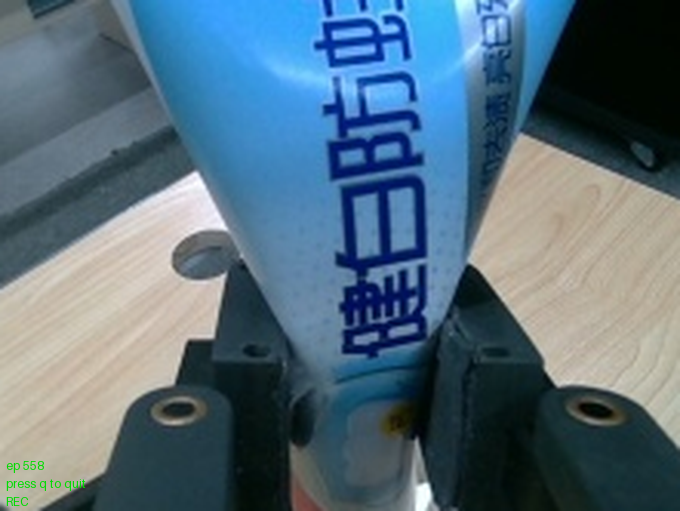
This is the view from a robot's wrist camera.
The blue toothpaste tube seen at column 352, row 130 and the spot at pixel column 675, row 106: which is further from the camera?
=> the spot at pixel column 675, row 106
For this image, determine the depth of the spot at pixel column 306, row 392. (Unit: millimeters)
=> 87 millimetres
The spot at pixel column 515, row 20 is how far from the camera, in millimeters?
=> 72 millimetres
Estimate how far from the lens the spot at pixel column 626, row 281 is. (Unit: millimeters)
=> 419 millimetres
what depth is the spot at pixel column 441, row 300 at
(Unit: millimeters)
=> 84 millimetres
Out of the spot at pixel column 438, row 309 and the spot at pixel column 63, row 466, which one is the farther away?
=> the spot at pixel column 63, row 466
